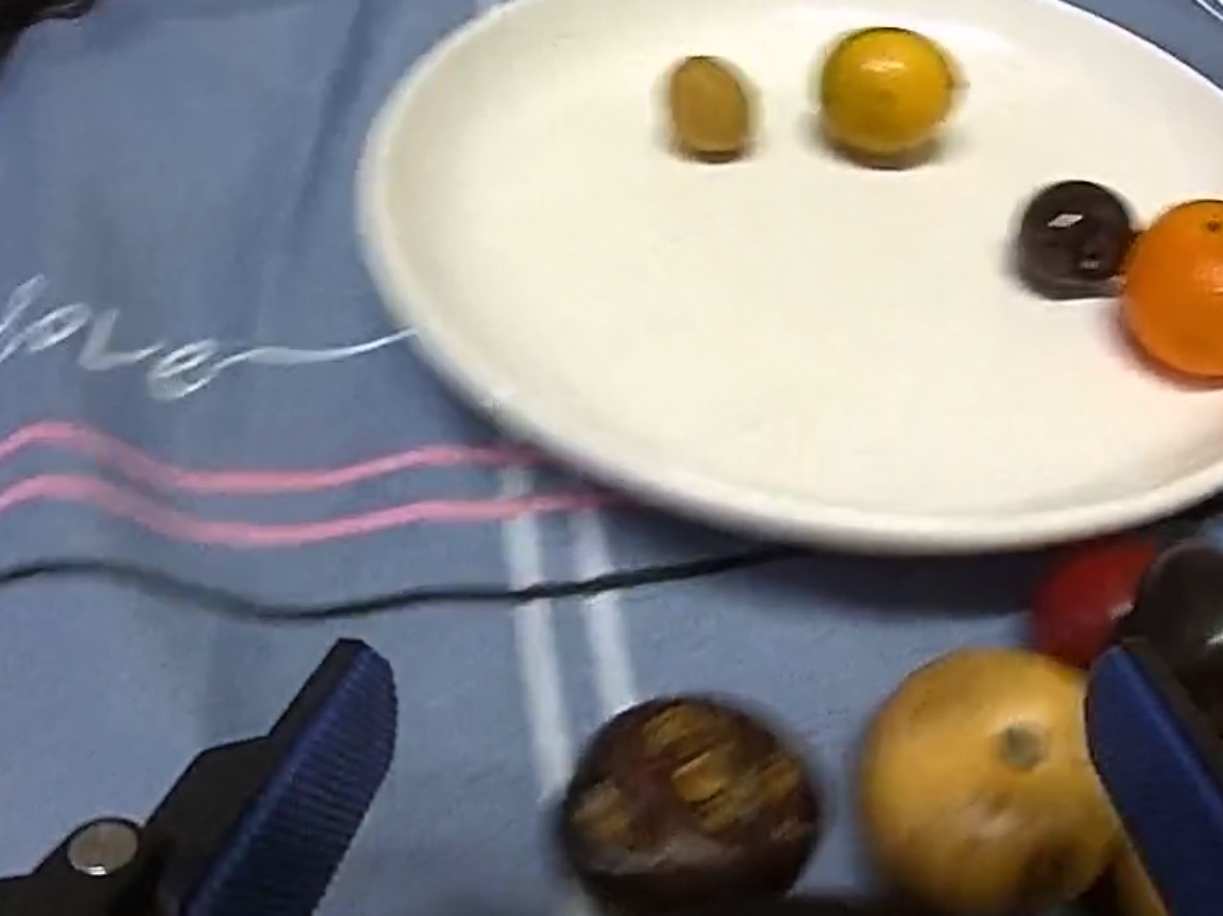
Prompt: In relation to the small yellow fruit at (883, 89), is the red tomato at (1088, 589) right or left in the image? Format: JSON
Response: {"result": "right"}

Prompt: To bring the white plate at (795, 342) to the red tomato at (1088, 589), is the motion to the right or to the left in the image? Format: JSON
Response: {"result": "right"}

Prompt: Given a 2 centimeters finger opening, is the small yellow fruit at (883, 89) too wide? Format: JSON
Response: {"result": true}

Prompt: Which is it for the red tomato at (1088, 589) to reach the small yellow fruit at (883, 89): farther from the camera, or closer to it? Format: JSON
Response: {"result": "farther"}

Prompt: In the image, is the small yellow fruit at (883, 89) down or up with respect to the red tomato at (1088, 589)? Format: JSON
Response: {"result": "up"}

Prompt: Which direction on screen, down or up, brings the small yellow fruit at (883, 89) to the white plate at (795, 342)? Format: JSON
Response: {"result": "down"}

